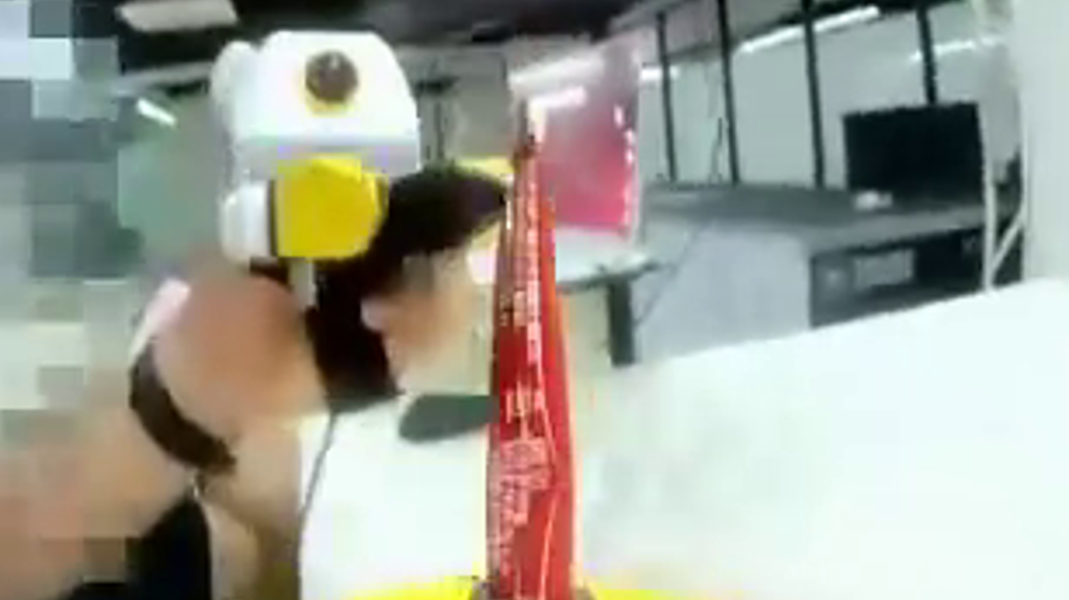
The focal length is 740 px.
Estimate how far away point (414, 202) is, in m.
0.218
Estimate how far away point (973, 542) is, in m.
0.360
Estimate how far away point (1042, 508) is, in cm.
37.7
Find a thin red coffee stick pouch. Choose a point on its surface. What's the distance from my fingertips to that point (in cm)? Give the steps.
Where the fingertips would meet: at (592, 536), depth ≈ 12.8 cm
Thin red coffee stick pouch: at (522, 452), depth ≈ 10.6 cm
Forward = object depth − fingertip depth = 10.6 − 12.8 = -2.2 cm
Right of the fingertips ≈ -1.3 cm
Down from the fingertips ≈ -2.3 cm
Distance = √(forward² + right² + down²) = √((-2.2)² + (-1.3)² + (-2.3)²) = 3.4 cm
